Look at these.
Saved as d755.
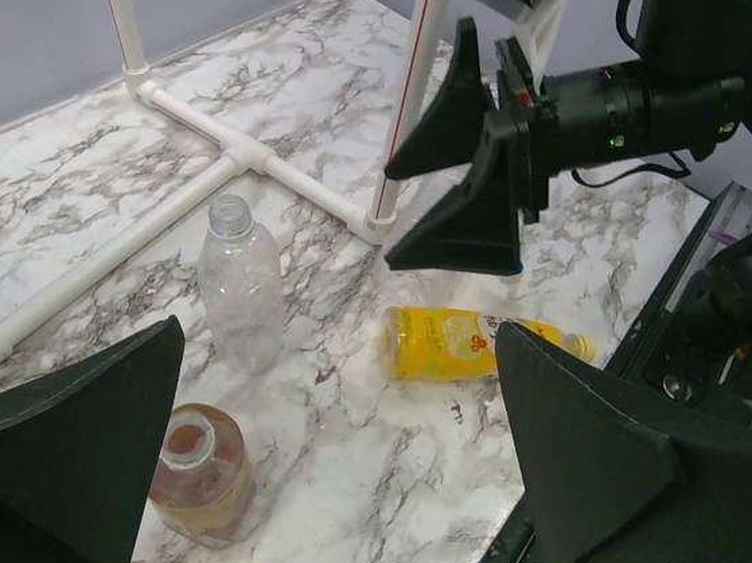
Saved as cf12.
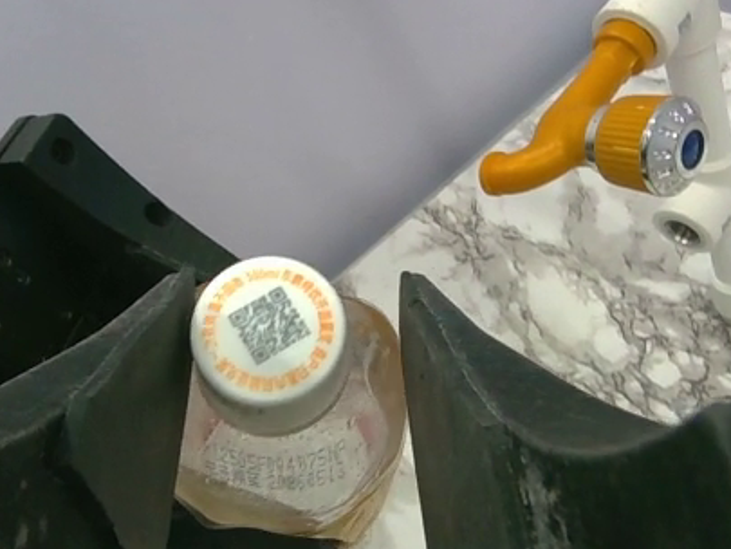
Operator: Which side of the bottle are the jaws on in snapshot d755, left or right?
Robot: right
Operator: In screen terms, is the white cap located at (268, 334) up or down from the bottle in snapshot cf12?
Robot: up
